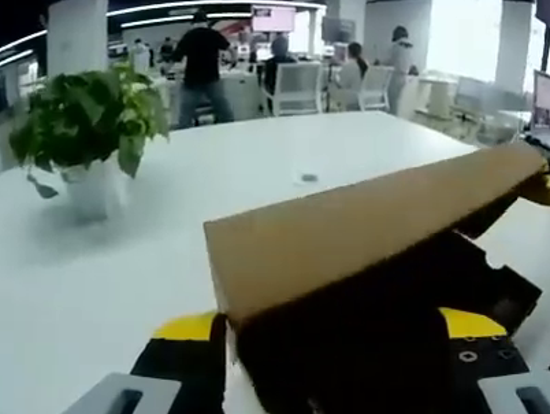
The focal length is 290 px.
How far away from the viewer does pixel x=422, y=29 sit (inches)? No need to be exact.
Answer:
177 in
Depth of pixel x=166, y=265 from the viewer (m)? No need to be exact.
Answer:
0.43 m
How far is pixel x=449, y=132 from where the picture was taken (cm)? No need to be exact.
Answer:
359 cm
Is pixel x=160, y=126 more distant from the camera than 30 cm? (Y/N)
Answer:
Y
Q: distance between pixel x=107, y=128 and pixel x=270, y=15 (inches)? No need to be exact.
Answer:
131 in
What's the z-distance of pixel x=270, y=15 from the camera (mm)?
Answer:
2973 mm
